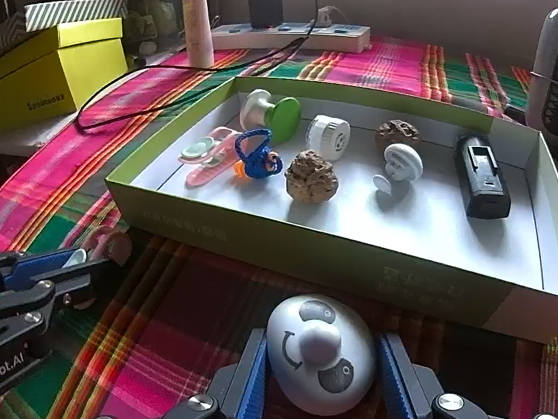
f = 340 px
**Question:** The black rectangular block at <482, 184> is the target. Does the white egg-shaped hook need to go farther from the camera or closer to it to reach it? Answer with one word.
**Answer:** Farther.

**Question:** In terms of width, is the rough walnut larger than 2 in? Write 1 for yes and 0 for no.
**Answer:** 0

**Question:** How must the rough walnut at <311, 184> translate in the camera frame (left/right, up/down, forward/back) to arrive where the white egg-shaped hook at <321, 361> is?
**Answer:** Right by 0.2 in, then down by 2.7 in, then back by 2.5 in.

**Question:** Quick one: in the image, is the white egg-shaped hook right of the black rectangular block at <482, 184> or left of it?
**Answer:** Left.

**Question:** In the photo, compared with the black rectangular block at <482, 184>, is the white egg-shaped hook down or up?
**Answer:** Down.

